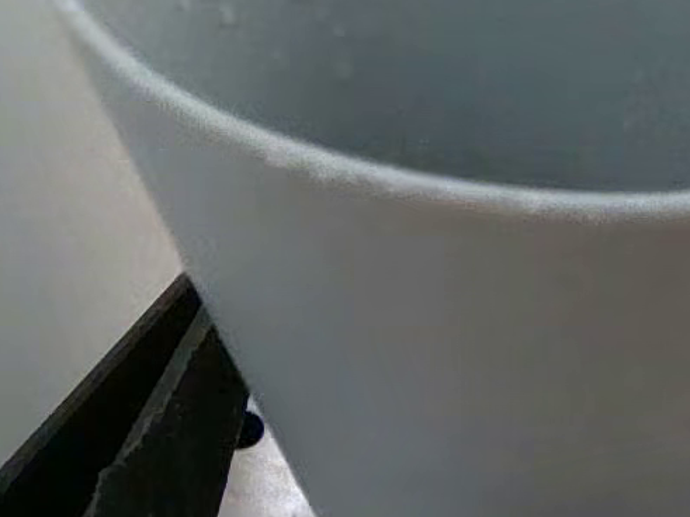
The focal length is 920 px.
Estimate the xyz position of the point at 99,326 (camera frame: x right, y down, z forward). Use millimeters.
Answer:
(-36, 11, 151)

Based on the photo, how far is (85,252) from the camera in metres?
0.15

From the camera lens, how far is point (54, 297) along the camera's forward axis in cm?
13.8

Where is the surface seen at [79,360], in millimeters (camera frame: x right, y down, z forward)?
(-38, 15, 146)

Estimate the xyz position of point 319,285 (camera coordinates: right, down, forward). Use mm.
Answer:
(-1, 2, 59)

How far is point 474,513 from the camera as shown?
7.9 centimetres

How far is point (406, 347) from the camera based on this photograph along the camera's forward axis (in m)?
0.06

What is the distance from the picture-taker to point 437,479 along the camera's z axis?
0.08 m

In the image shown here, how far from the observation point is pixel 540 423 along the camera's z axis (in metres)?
0.07

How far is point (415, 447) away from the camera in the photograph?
0.07m

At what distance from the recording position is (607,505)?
7.5 cm

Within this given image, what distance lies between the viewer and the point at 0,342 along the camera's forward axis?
127 mm
